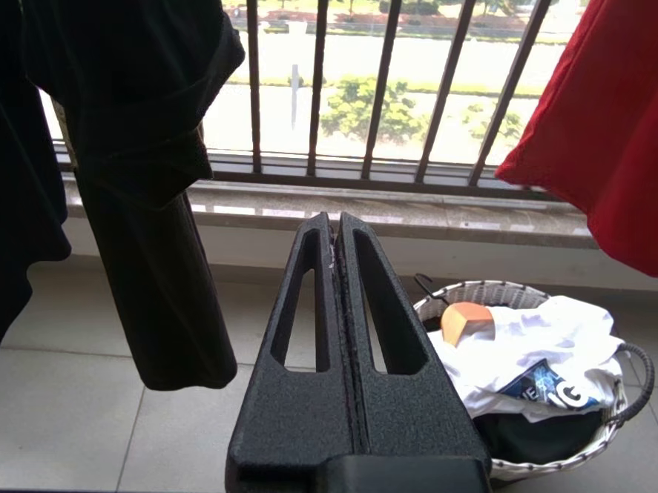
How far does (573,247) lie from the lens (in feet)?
4.11

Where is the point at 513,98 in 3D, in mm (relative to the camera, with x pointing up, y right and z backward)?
(353, 436, -1180)

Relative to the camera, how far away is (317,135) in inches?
48.08

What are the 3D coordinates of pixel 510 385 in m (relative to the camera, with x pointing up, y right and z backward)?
(-0.227, 0.294, -0.805)

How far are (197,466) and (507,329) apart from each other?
2.212ft

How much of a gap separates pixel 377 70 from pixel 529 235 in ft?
1.79

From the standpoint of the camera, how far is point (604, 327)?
906 millimetres

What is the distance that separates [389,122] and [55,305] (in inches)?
37.26

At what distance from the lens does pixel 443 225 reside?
1.20m

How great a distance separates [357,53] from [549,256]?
2.335 feet

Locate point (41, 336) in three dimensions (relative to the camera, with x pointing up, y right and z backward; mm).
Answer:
(-214, -682, -1083)

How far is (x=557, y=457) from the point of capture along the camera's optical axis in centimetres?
77.5

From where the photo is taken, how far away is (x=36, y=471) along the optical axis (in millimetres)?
912

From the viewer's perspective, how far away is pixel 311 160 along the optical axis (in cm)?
121.5

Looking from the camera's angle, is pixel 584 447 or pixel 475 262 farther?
pixel 475 262

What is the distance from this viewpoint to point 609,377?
83.4cm

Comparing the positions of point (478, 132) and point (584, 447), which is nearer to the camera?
point (584, 447)

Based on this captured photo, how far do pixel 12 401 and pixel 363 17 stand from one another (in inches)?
44.09

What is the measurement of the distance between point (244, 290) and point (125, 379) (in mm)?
410

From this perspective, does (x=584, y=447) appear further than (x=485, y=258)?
No

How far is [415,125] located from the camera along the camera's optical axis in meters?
1.22
